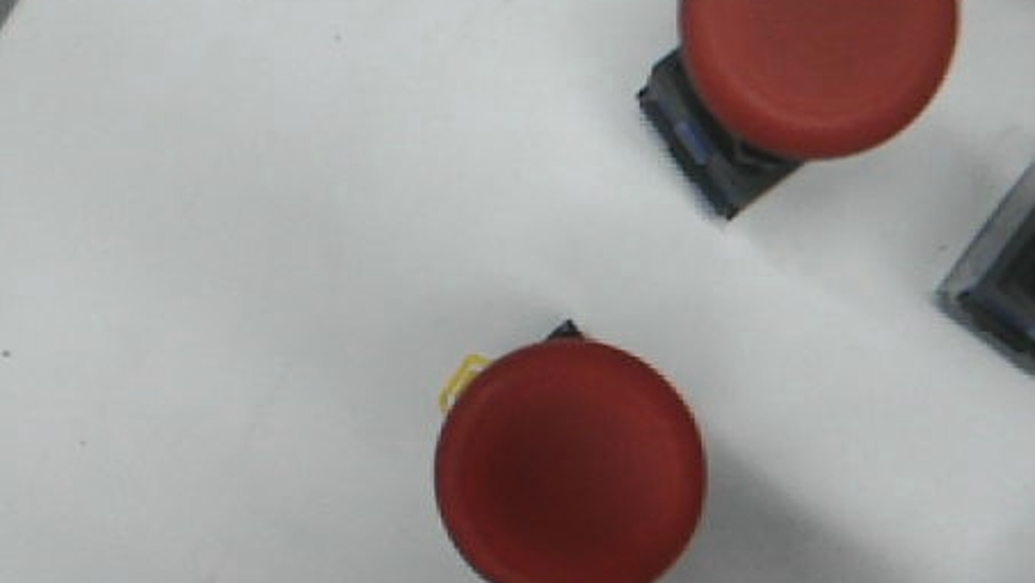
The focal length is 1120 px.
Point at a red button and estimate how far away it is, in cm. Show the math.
Location: (819, 33)
Edges: (682, 44), (953, 44)
Apparent size = 953 - 682 = 271 px
True size ≈ 3.7 cm
Distance from the camera = focal length × true size / apparent size = 1120 × 3.7 / 271 = 15.3 cm
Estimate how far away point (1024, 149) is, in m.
0.23
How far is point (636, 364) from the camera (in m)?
0.16
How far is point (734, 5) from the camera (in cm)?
15.0
